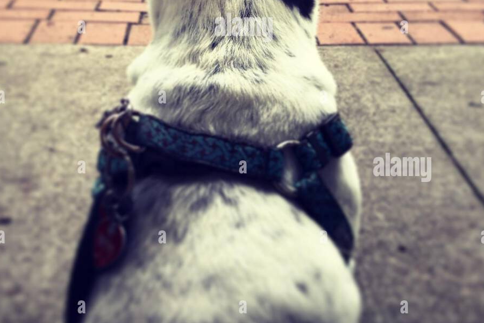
the blue harness strap at column 203, row 152 depth estimate (centimeters) = 42.1
estimated depth of the metal d-ring at column 280, row 184 (centimeters) = 43.1
camera range to the red dog tag (centimeters) = 41.0
